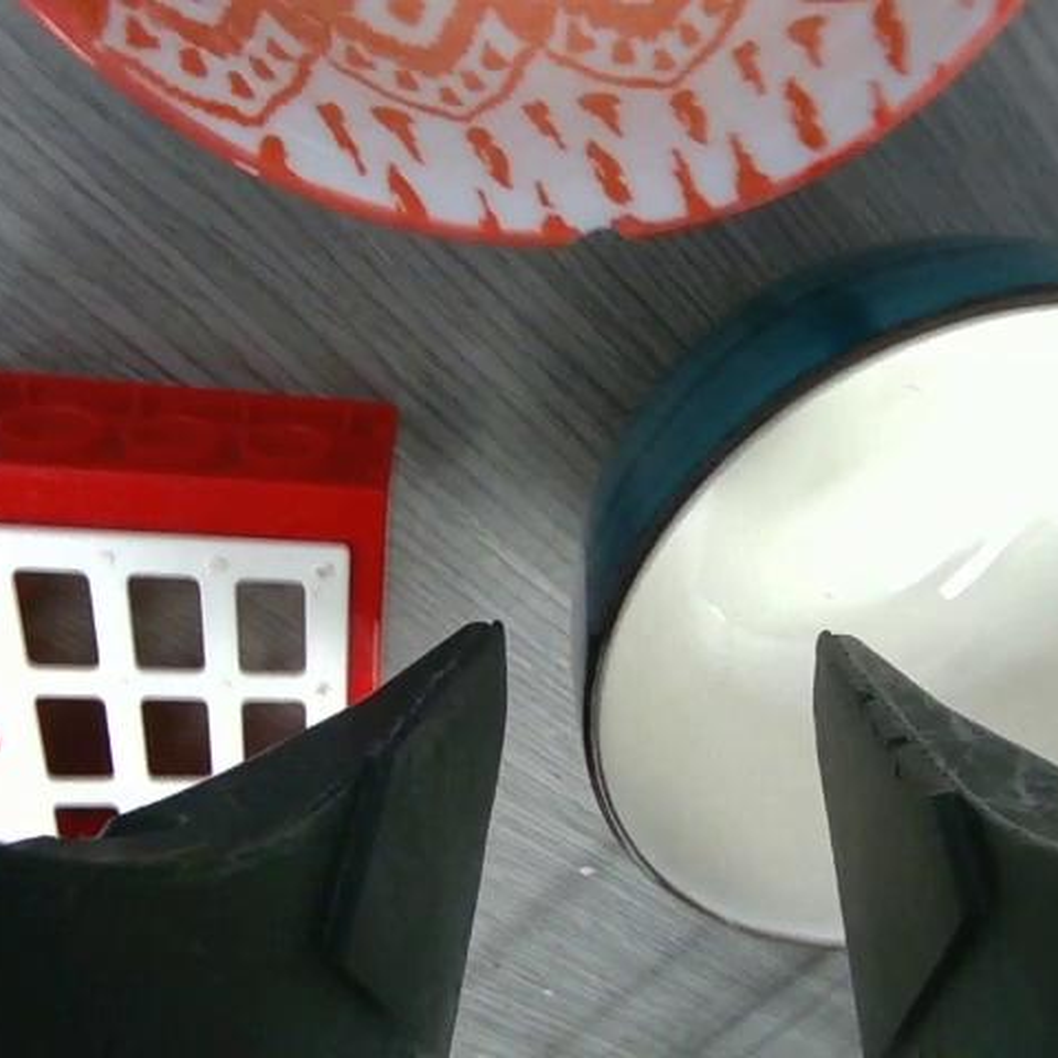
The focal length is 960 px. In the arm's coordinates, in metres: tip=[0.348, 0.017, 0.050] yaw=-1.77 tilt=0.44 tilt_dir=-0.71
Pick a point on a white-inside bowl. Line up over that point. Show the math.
White-inside bowl: at (1045, 505)
Where the gripper would land: (656, 649)
Offset right in the picture ≈ 0.071 m
Offset up in the picture ≈ 0.012 m
Picture right, in the arm's axes = (cos(yaw), sin(yaw)) = (cos(-1.77), sin(-1.77)) = (-0.198, -0.980)
Picture up, in the arm's axes = (-sin(yaw), cos(yaw)) = (0.980, -0.198)
Move = offset right × picture right + offset up × picture up = 0.071 × (-0.198, -0.980) + 0.012 × (0.980, -0.198) = (-0.002, -0.072) m
New position = tip + move = (0.348, 0.017) + (-0.002, -0.072) = (0.346, -0.055) m
Length of the move = √((-0.002)² + (-0.072)²) = 0.072 m
Lined up already (within 0.02 m)? 0.072 ≥ 0.02, so no
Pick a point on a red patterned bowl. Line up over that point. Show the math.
Red patterned bowl: at (481, 120)
Where the gripper would land: (656, 649)
Offset right in the picture ≈ -0.021 m
Offset up in the picture ≈ 0.076 m
Picture right, in the arm's axes = (cos(yaw), sin(yaw)) = (cos(-1.77), sin(-1.77)) = (-0.198, -0.980)
Picture up, in the arm's axes = (-sin(yaw), cos(yaw)) = (0.980, -0.198)
Move = offset right × picture right + offset up × picture up = -0.021 × (-0.198, -0.980) + 0.076 × (0.980, -0.198) = (0.079, 0.006) m
New position = tip + move = (0.348, 0.017) + (0.079, 0.006) = (0.427, 0.023) m
Length of the move = √(0.079² + 0.006²) = 0.079 m
Lined up already (within 0.02 m)? 0.079 ≥ 0.02, so no
